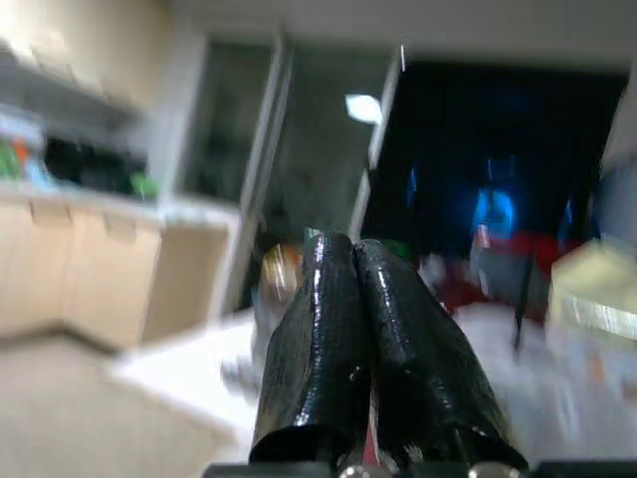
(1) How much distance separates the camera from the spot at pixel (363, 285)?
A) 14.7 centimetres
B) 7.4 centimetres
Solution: B)
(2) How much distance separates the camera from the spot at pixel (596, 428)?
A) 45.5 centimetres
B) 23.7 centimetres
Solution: B)
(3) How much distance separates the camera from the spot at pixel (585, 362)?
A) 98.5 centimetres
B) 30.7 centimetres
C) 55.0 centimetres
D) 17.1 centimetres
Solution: B)
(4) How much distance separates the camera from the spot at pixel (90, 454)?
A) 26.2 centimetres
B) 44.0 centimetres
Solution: A)
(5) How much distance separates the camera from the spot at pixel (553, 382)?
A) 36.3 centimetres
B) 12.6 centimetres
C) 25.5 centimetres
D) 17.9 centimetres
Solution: C)
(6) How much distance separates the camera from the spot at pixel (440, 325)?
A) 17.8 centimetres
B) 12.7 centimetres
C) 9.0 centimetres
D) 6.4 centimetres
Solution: D)
